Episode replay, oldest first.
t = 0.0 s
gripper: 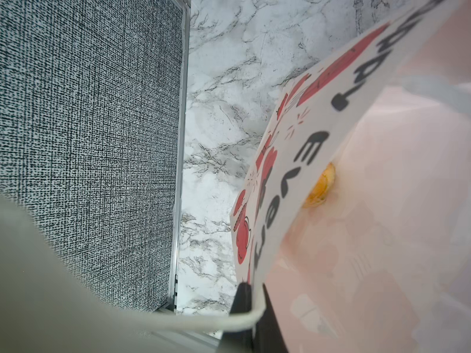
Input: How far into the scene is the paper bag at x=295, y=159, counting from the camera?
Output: 8.0 centimeters.
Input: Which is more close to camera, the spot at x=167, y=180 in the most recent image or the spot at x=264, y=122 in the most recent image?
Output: The spot at x=264, y=122 in the most recent image.
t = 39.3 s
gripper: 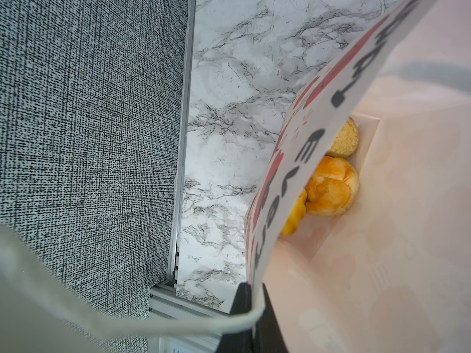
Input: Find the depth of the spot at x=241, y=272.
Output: 35.9 centimeters.
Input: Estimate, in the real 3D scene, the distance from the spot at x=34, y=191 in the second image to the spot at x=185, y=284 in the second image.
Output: 27.9 centimeters.
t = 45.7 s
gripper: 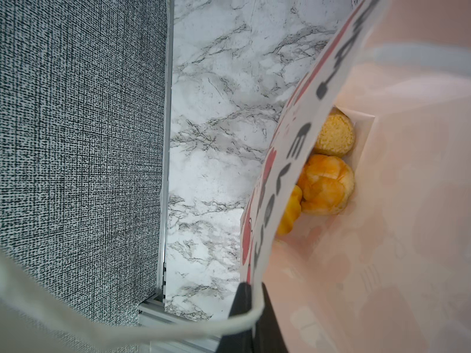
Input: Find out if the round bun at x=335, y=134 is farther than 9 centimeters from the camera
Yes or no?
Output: Yes.
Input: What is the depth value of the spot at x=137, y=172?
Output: 42.8 centimeters.
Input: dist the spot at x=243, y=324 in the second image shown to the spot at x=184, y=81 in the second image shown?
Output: 49.9 centimeters.
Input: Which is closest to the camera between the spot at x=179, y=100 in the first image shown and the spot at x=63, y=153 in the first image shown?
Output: The spot at x=63, y=153 in the first image shown.
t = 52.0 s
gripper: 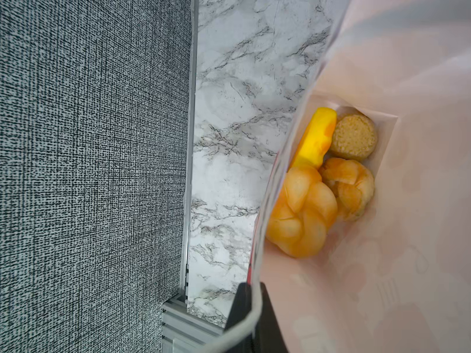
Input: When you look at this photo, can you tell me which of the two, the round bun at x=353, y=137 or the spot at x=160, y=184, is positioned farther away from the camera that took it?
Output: The spot at x=160, y=184.
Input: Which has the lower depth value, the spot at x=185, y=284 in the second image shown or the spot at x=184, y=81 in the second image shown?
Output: The spot at x=185, y=284 in the second image shown.
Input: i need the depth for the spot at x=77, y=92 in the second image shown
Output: 30.2 centimeters.
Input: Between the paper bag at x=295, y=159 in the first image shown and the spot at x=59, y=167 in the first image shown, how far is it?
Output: 36.7 centimeters.
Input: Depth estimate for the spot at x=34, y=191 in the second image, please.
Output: 26.8 centimeters.
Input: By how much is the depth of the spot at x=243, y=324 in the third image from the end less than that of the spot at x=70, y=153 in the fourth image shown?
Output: 23.6 centimeters.
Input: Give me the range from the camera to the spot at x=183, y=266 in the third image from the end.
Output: 40.8 centimeters.
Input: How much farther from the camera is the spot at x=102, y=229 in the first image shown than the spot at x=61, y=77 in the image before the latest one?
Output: 6.5 centimeters.
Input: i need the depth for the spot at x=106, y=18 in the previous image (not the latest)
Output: 35.4 centimeters.
